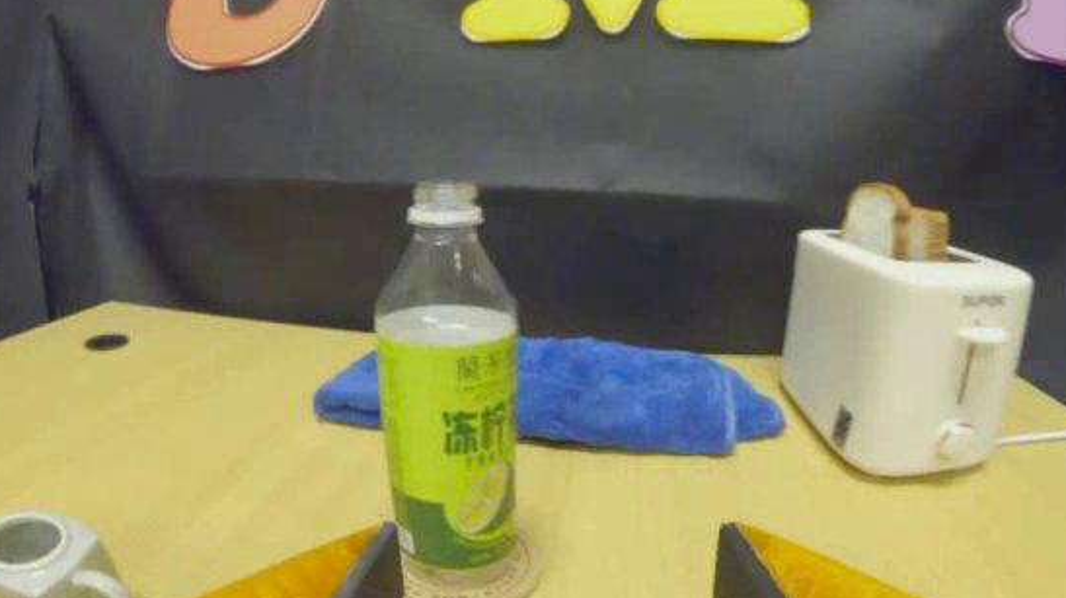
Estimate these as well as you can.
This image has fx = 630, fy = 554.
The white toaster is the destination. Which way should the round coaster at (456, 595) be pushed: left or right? right
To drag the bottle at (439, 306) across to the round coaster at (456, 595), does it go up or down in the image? down
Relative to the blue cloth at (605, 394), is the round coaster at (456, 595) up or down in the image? down
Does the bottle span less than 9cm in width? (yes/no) yes
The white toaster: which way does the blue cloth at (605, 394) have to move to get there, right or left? right
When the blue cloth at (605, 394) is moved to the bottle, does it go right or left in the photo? left
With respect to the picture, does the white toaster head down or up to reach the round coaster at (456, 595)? down
